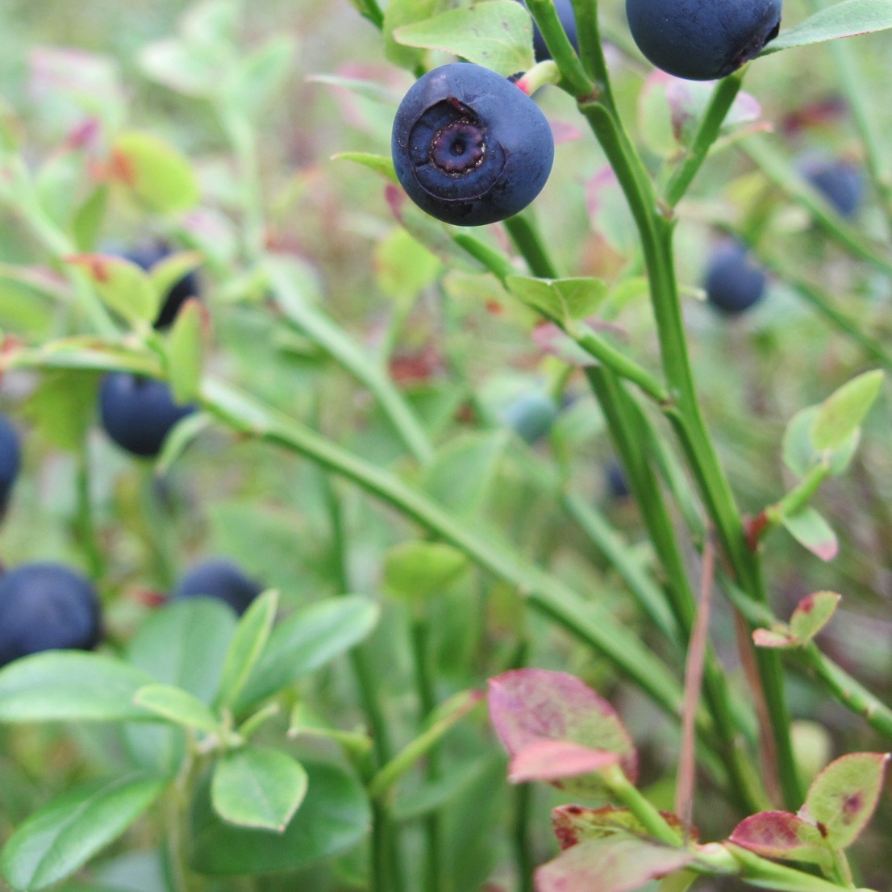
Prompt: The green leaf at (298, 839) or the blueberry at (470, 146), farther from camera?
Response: green leaf

